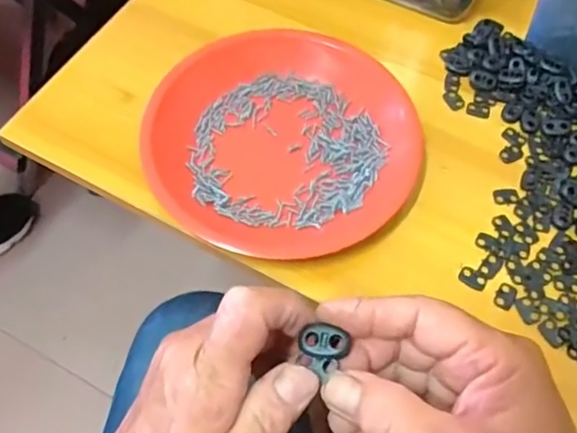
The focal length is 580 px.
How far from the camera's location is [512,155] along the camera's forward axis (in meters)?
0.435

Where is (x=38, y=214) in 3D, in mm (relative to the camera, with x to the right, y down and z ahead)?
(-408, -3, 947)

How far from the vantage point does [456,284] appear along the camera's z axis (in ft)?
1.271

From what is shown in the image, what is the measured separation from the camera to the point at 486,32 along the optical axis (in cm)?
48.6

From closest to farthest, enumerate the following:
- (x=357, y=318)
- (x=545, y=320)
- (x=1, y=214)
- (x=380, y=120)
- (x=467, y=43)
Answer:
1. (x=357, y=318)
2. (x=545, y=320)
3. (x=380, y=120)
4. (x=467, y=43)
5. (x=1, y=214)

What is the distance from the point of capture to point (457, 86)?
466mm

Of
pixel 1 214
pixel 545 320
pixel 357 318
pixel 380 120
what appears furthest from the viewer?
pixel 1 214

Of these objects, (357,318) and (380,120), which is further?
(380,120)

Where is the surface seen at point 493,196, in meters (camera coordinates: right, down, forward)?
(0.148, -0.014, 0.419)

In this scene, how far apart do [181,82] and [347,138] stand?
0.424 feet

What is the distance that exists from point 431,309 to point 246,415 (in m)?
0.084

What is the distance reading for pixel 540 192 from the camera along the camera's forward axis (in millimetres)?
418

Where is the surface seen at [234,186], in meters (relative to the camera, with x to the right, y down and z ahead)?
(-0.038, -0.021, 0.413)

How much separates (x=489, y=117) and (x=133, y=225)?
64.6 cm

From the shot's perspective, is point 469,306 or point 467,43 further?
point 467,43

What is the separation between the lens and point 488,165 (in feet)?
1.418

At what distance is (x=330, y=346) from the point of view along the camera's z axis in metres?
0.243

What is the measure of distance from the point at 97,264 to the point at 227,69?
1.922 ft

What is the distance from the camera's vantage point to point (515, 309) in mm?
378

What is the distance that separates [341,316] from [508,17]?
0.387 meters

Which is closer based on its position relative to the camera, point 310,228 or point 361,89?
point 310,228

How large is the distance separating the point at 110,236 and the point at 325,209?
62.0 cm

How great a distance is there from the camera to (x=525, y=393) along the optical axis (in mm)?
210
